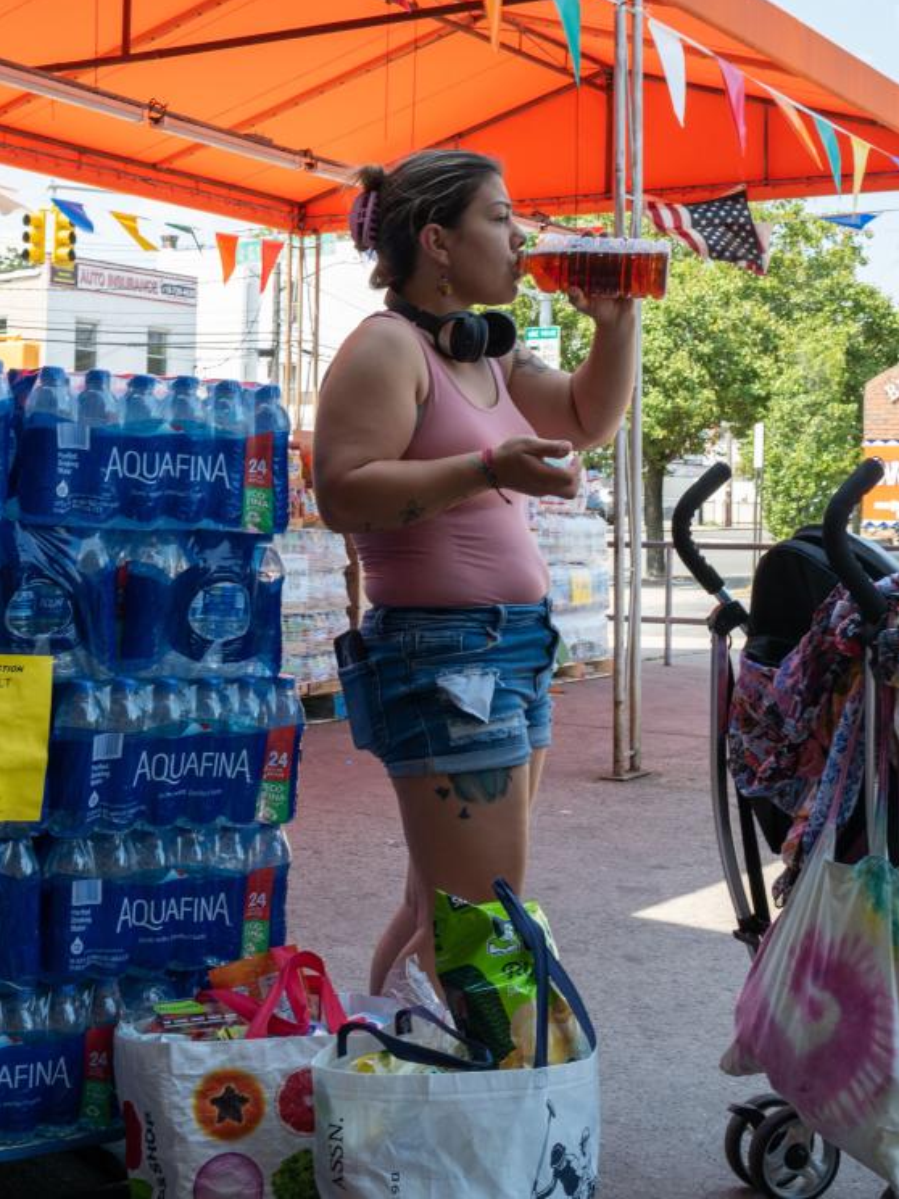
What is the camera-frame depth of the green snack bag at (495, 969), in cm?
268.9
